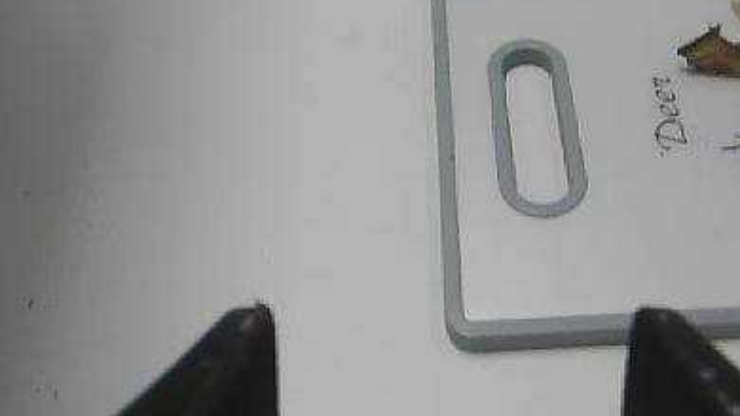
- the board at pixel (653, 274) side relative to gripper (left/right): right
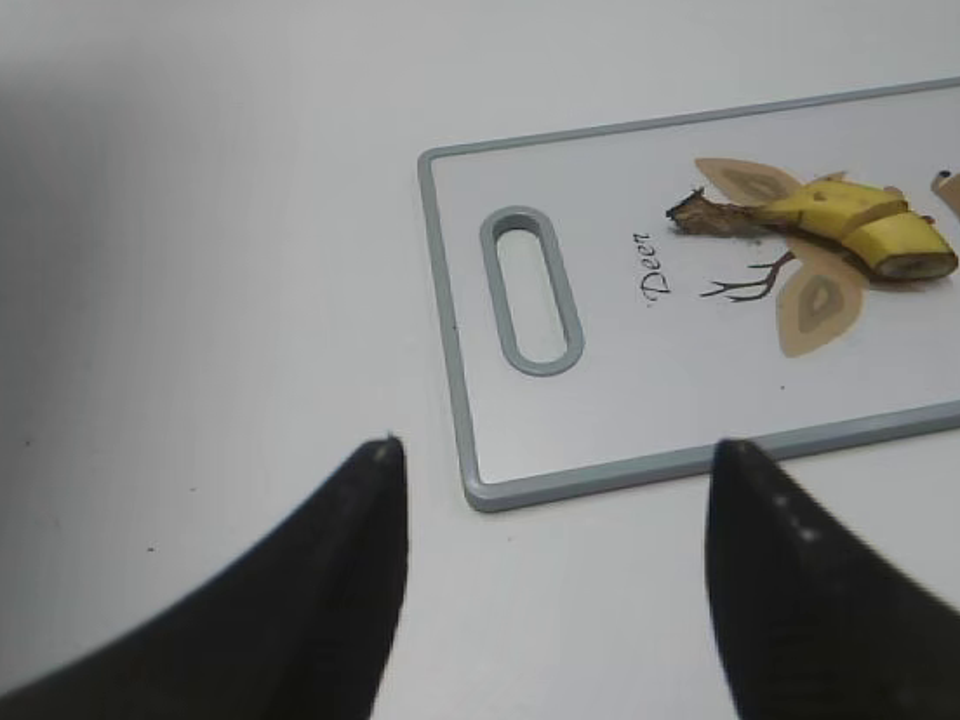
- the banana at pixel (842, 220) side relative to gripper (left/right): right
